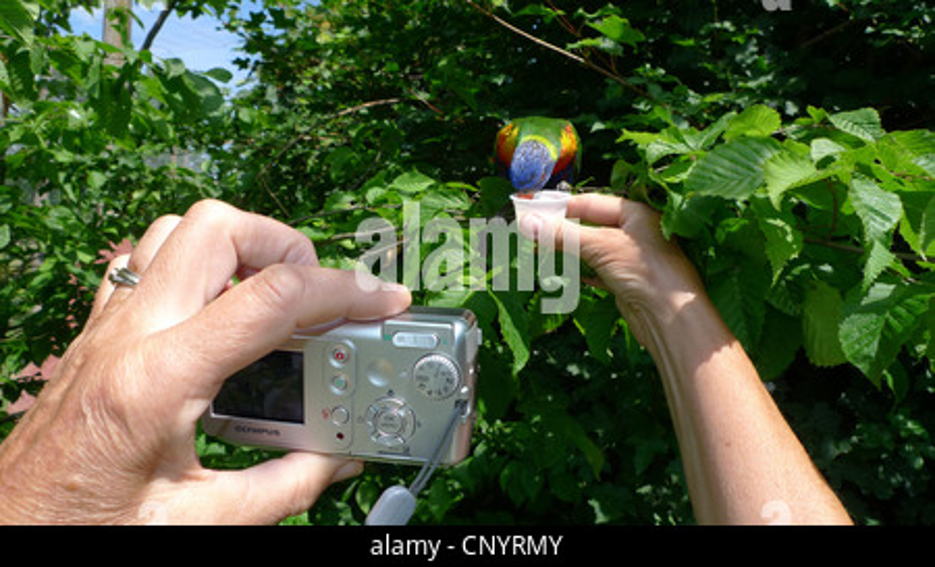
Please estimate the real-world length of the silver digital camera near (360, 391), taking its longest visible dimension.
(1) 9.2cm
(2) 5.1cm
1
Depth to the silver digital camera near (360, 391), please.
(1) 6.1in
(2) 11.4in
2
